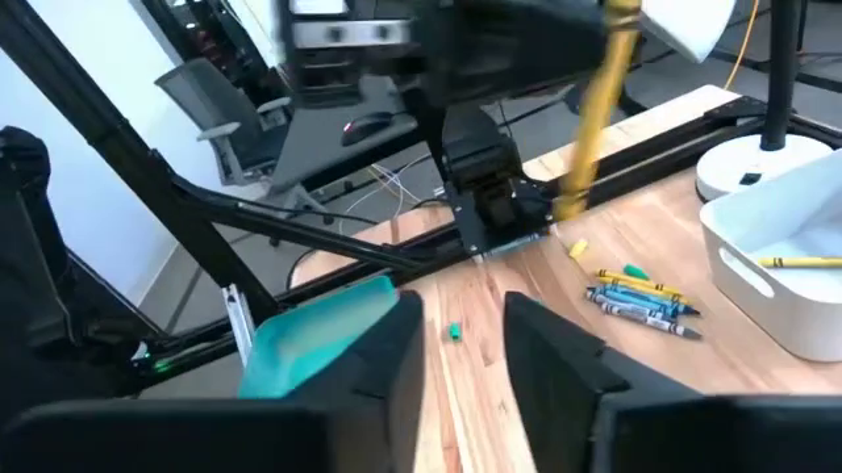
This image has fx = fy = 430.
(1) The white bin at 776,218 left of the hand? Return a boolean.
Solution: False
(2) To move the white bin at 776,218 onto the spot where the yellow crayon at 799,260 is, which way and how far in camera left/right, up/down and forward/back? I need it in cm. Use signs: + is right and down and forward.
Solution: (0.7, 3.9, -1.6)
